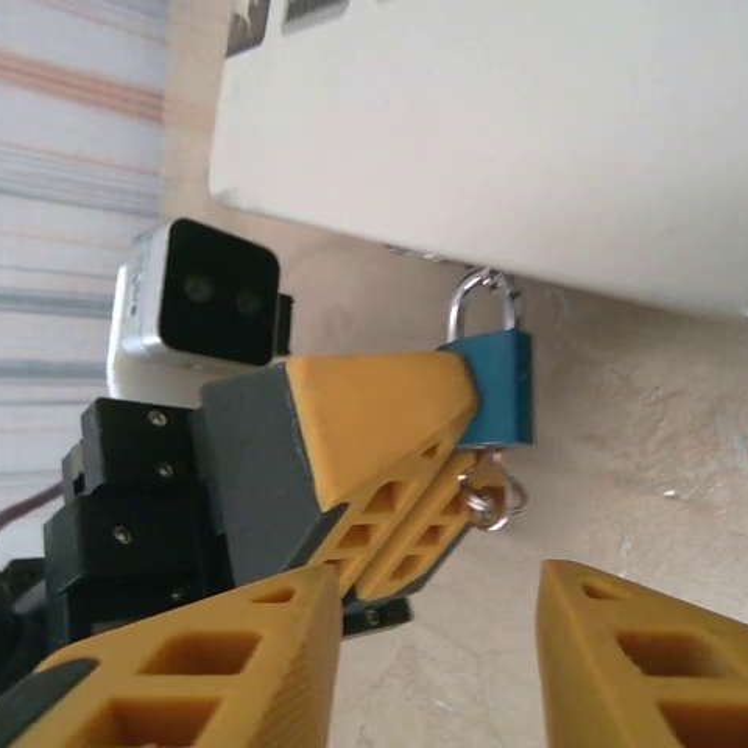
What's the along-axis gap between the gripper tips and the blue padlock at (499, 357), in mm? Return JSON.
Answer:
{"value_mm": 48}
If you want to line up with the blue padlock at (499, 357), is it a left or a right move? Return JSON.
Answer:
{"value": "right"}
